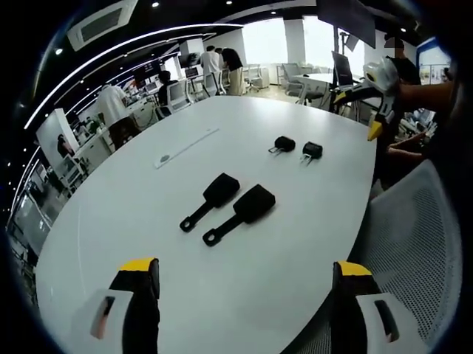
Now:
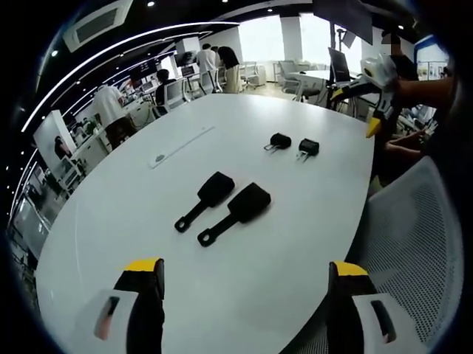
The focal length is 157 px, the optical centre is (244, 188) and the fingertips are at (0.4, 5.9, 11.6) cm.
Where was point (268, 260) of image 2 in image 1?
[272, 260]
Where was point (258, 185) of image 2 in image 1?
[263, 187]
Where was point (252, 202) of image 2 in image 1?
[257, 204]
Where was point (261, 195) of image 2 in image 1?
[265, 196]
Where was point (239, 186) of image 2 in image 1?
[244, 187]
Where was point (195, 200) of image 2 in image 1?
[201, 201]
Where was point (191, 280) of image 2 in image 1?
[196, 279]
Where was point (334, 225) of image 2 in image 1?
[336, 226]
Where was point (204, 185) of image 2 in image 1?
[209, 186]
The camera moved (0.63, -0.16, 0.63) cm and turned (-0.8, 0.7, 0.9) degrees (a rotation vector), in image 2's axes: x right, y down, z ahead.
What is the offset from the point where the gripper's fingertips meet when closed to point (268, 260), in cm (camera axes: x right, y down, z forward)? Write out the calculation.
In image 1: (272, 260)
Lens distortion: small
Corrected for the turn = (272, 260) rotated by (0.8, -0.7, -0.9) degrees = (271, 257)
Parallax in x = 271 − 268 = 3 px, too small to triangulate
Depth by eye ≈ 23.0 cm
Right of the camera ≈ 3.9 cm
Down from the camera ≈ 11.7 cm
Offset = (right, down, depth) − fingertips = (3.9, 11.7, 23.0) − (0.4, 5.9, 11.6) = (3.5, 5.8, 11.4) cm
Is that point where the fingertips would close? no
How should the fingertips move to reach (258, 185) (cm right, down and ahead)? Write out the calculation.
In image 1: (263, 187)
Lens distortion: small
Corrected for the turn = (263, 187) rotated by (0.8, -0.7, -0.9) degrees = (261, 185)
Parallax in x = 261 − 258 = 3 px, too small to triangulate
Depth by eye ≈ 31.1 cm
Right of the camera = (x − centre x) × depth ÷ focal length = (258 − 244) × 31.1 ÷ 157 = 2.8 cm
Down from the camera = (y − centre y) × depth ÷ focal length = (185 − 188) × 31.1 ÷ 157 = -0.6 cm
Offset = (right, down, depth) − fingertips = (2.8, -0.6, 31.1) − (0.4, 5.9, 11.6) = (2.4, -6.5, 19.5) cm
Is that point where the fingertips would close? no
